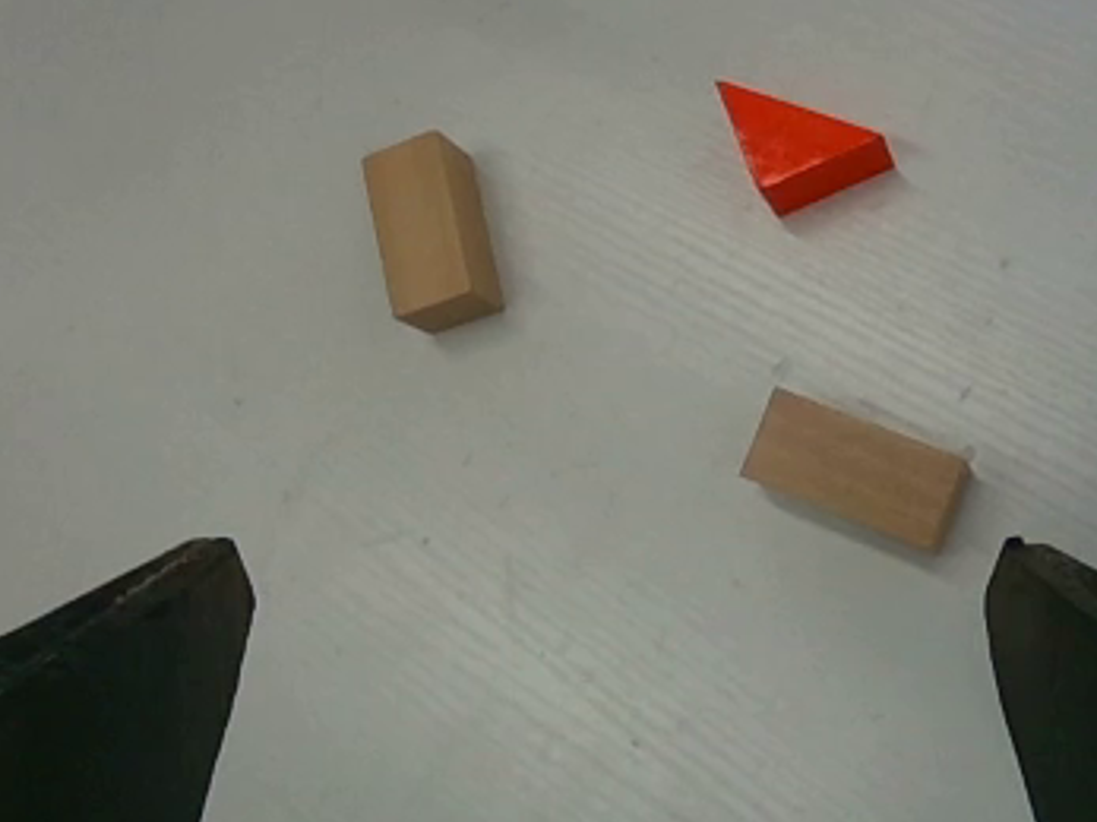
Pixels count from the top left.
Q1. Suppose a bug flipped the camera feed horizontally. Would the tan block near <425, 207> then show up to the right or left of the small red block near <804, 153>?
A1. right

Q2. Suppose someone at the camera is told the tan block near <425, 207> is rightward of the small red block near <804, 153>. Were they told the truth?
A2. no

